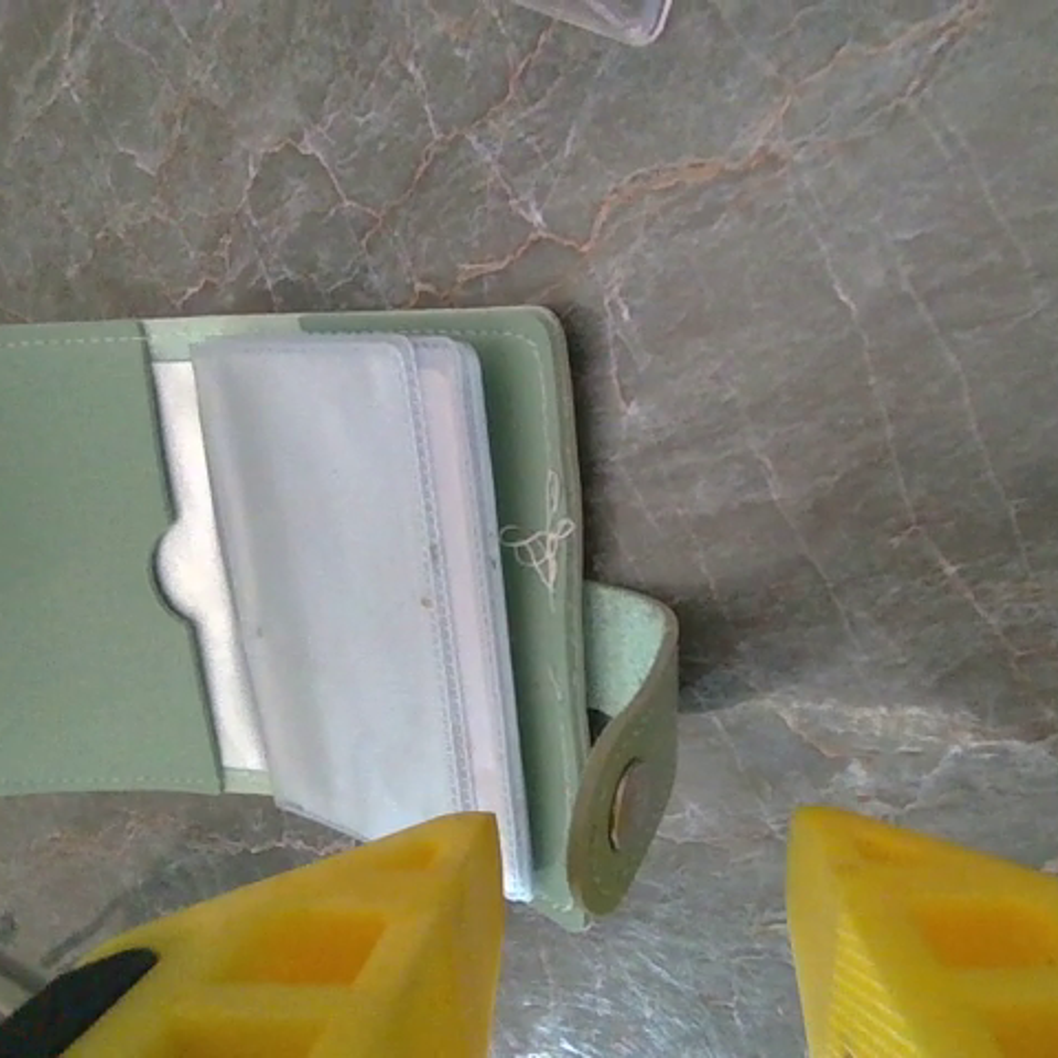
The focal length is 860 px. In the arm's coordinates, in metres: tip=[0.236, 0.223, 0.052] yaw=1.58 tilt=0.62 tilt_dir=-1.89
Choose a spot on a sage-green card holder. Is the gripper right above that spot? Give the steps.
Sage-green card holder: at (71, 662)
Where the gripper would land: (783, 712)
Error right in the image ~ -0.148 m
Error up in the image ~ -0.018 m (as if seen from straight overhead; perspective puts the point's pixel above the landing spot)
Image right, in the arm's axes = (cos(yaw), sin(yaw)) = (cos(1.58), sin(1.58)) = (-0.009, 1.000)
Image up, in the arm's axes = (-sin(yaw), cos(yaw)) = (-1.000, -0.009)
Move = error right * image right + error up * image up = -0.148 * (-0.009, 1.000) + (-0.018) * (-1.000, -0.009) = (0.019, -0.148) m
New position = tip + move = (0.236, 0.223) + (0.019, -0.148) = (0.255, 0.075) m
Distance to move = sqrt(0.019**2 + (-0.148)**2) = 0.149 m
Lined up (within 0.02 m)? 0.149 >= 0.02, so no
